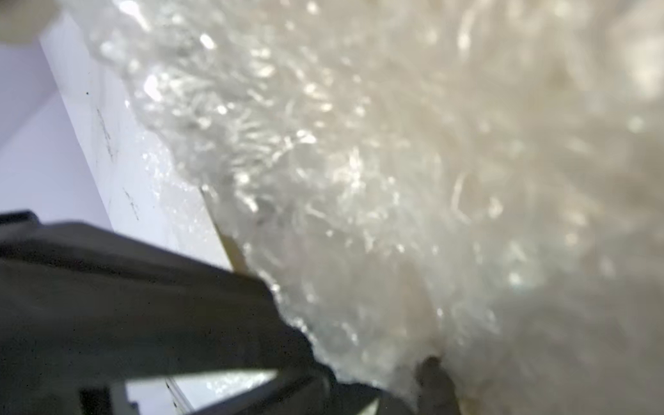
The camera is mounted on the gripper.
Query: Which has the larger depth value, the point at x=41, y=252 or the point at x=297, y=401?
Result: The point at x=297, y=401.
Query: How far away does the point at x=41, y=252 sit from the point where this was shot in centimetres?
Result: Roughly 9.1cm.
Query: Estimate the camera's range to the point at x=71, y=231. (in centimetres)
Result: Roughly 9.5cm.
